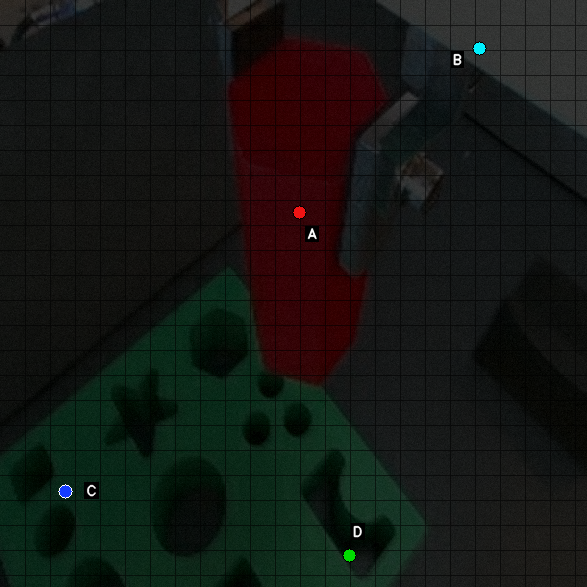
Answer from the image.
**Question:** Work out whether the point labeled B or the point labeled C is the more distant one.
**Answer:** The point labeled C

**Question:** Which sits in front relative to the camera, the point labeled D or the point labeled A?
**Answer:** The point labeled A

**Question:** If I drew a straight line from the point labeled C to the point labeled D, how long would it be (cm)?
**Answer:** 21.4 cm

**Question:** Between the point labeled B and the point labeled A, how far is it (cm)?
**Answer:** 6.0 cm

